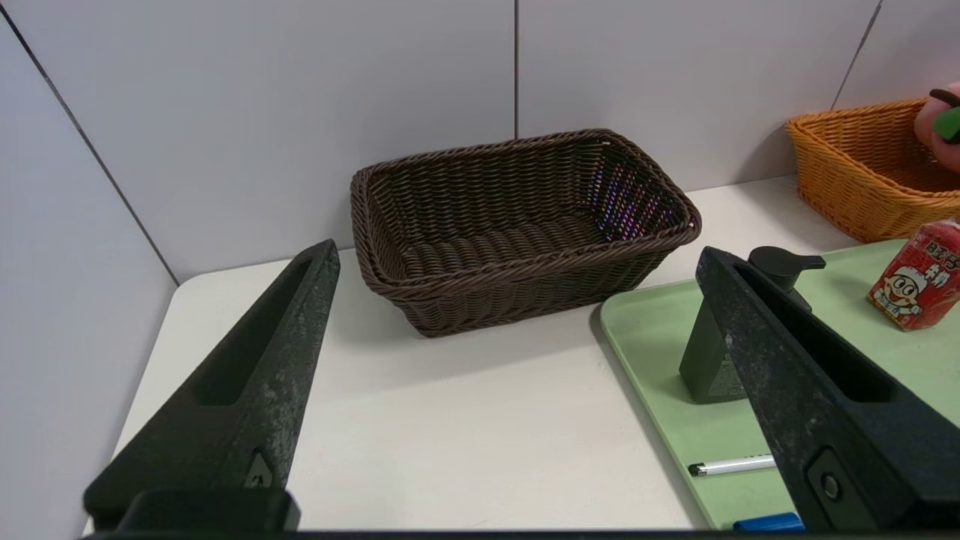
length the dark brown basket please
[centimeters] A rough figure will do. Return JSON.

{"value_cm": 29}

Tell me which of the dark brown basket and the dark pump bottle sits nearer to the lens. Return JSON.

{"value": "dark pump bottle"}

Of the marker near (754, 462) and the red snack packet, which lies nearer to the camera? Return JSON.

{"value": "marker"}

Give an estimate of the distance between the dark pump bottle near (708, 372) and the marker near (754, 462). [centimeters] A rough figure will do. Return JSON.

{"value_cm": 7}

